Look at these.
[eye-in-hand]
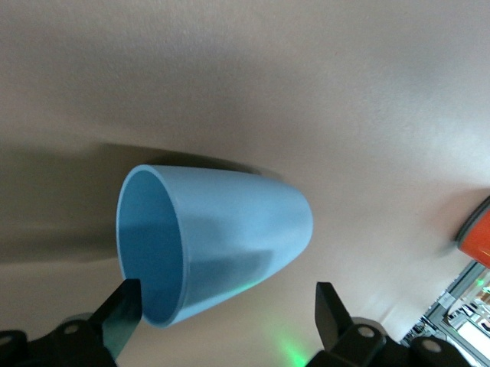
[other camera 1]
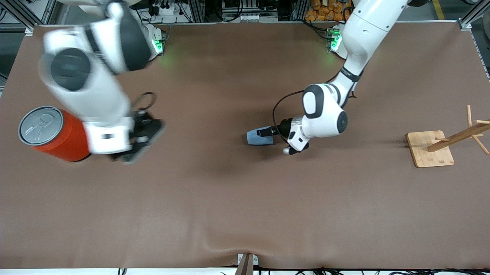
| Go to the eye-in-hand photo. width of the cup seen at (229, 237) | 71 mm |
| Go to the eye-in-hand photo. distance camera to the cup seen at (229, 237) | 135 mm |
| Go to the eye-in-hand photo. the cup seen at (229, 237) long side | 110 mm |
